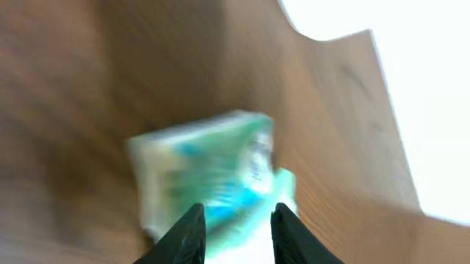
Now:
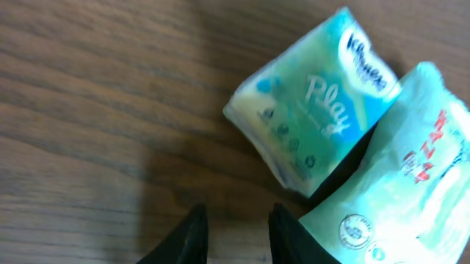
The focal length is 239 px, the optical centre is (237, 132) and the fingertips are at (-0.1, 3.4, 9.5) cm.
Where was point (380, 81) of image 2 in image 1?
[258, 176]
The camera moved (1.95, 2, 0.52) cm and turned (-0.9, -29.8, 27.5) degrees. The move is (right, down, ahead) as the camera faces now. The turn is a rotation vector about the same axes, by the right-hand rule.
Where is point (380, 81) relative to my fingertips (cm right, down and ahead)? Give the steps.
Same point in image 1: (258, 176)
Lens distortion: small
Without the rotation = (258, 176) rotated by (0.9, 29.8, -27.5) degrees = (421, 129)
Disparity in y = 129 - 81 = 48 px
Pixels from centre = 129 - 132 = -3 px
Depth = (focal length · move down - pixels from centre · move ahead) / disparity = (239 · 2 - (-3) · 0.52) / 48 = (478 - (-1.56)) / 48 = 479.56 / 48 = 10.0 cm
Right of the camera = (x - centre x) · depth / focal length = (380 - 237) · 10.0 / 239 = 6.0 cm
Down from the camera = (y - centre y) · depth / focal length = (81 - 132) · 10.0 / 239 = -2.1 cm
Offset = (right, down, depth) - fingertips = (6.0, -2.1, 10.0) - (-0.1, 3.4, 9.5) = (6.1, -5.5, 0.5) cm
Between the fingers? no
